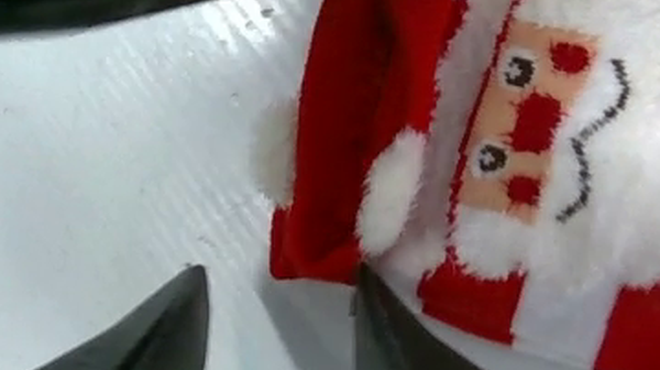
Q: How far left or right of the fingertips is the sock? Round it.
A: Right by 5cm
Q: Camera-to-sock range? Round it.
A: Approximately 12cm
